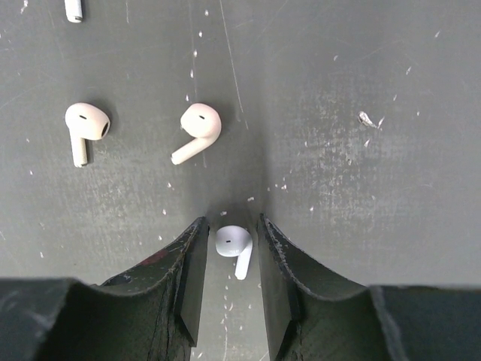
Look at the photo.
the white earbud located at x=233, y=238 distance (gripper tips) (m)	0.008
